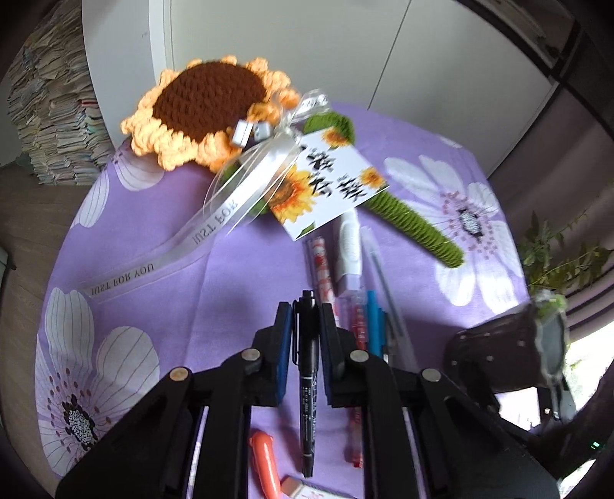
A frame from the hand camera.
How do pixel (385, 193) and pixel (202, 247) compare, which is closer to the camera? pixel (202, 247)
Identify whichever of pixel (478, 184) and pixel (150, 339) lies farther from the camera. pixel (478, 184)
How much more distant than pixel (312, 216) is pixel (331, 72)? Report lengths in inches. 10.2
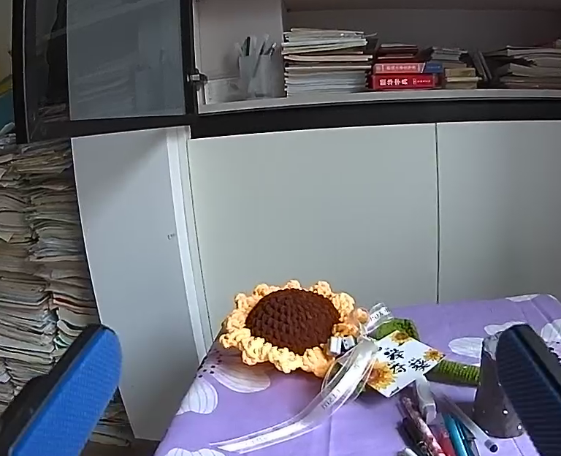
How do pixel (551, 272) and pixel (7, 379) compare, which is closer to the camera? pixel (551, 272)
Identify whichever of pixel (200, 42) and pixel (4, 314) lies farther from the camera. pixel (4, 314)
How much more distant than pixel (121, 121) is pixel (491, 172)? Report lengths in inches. 9.5
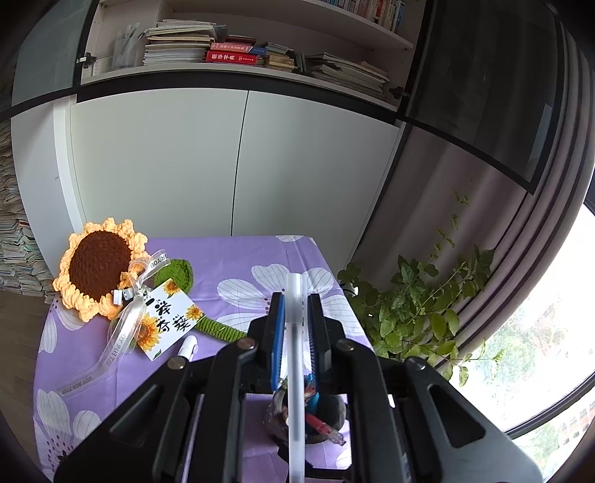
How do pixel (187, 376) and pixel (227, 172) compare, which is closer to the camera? pixel (187, 376)
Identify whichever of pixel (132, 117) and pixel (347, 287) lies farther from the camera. pixel (347, 287)
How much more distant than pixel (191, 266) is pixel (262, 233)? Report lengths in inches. 15.2
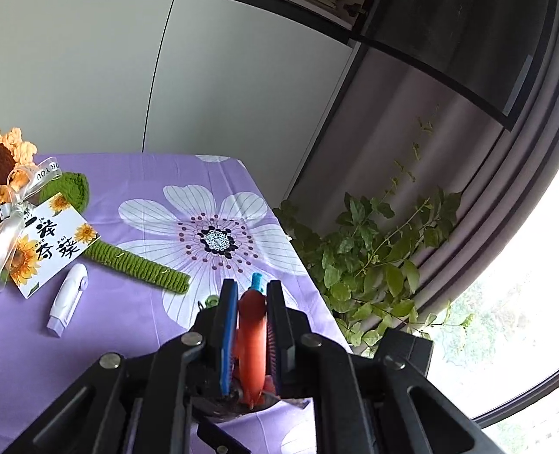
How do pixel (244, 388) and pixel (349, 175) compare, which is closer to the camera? pixel (244, 388)
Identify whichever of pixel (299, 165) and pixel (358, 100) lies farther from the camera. pixel (299, 165)
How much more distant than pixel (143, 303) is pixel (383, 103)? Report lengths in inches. 17.7
